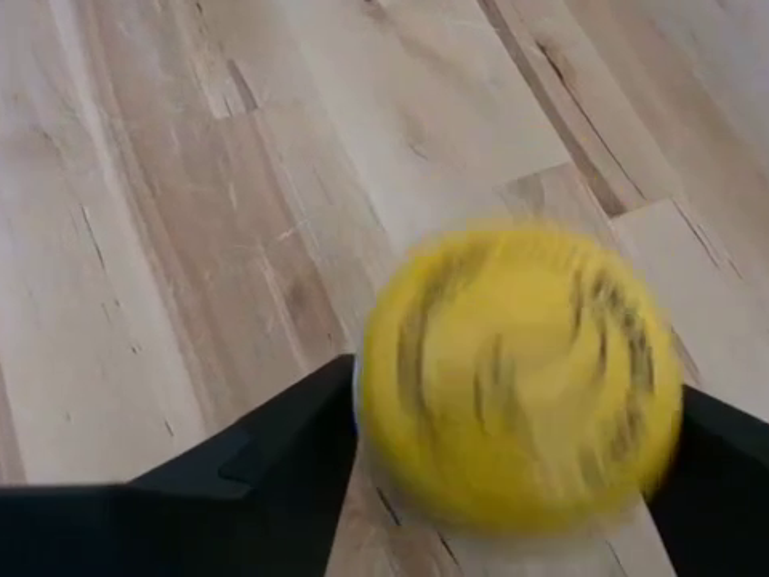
Is the breadth of the lid smaller than 2.5 inches?
Yep.

Guess how far the lid is from the lens. Answer in a sentence.
It's 2.9 inches away.

